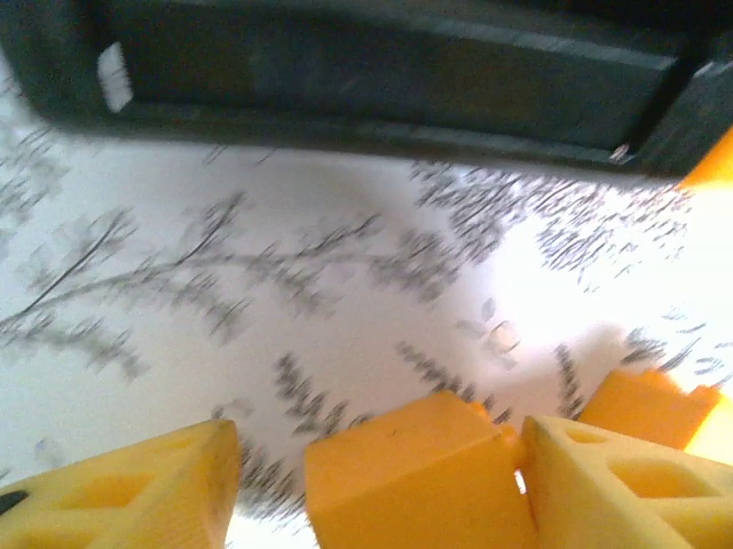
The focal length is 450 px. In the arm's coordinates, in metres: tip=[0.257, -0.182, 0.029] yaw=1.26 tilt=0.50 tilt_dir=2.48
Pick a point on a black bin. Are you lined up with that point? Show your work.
Black bin: at (344, 69)
Spot straight below the gripper: (378, 438)
Error right in the image: about -0.009 m
Error up in the image: about 0.067 m
Image right, in the arm's axes = (cos(yaw), sin(yaw)) = (cos(1.26), sin(1.26)) = (0.306, 0.952)
Image up, in the arm's axes = (-sin(yaw), cos(yaw)) = (-0.952, 0.306)
Move = error right * image right + error up * image up = -0.009 * (0.306, 0.952) + 0.067 * (-0.952, 0.306) = (-0.067, 0.012) m
Target = tip + move = (0.257, -0.182) + (-0.067, 0.012) = (0.190, -0.170) m
Length of the move = sqrt((-0.067)^2 + 0.012^2) = 0.068 m
Lined up (within 0.02 m)? 0.068 >= 0.02, so no
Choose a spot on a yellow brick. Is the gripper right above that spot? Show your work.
Yellow brick: at (425, 491)
Spot straight below the gripper: (378, 438)
Error right in the image: about 0.006 m
Error up in the image: about -0.005 m
Image right, in the arm's axes = (cos(yaw), sin(yaw)) = (cos(1.26), sin(1.26)) = (0.306, 0.952)
Image up, in the arm's axes = (-sin(yaw), cos(yaw)) = (-0.952, 0.306)
Move = error right * image right + error up * image up = 0.006 * (0.306, 0.952) + (-0.005) * (-0.952, 0.306) = (0.007, 0.004) m
Target = tip + move = (0.257, -0.182) + (0.007, 0.004) = (0.264, -0.178) m
Length of the move = sqrt(0.007^2 + 0.004^2) = 0.008 m
Lined up (within 0.02 m)? 0.008 < 0.02, so yes
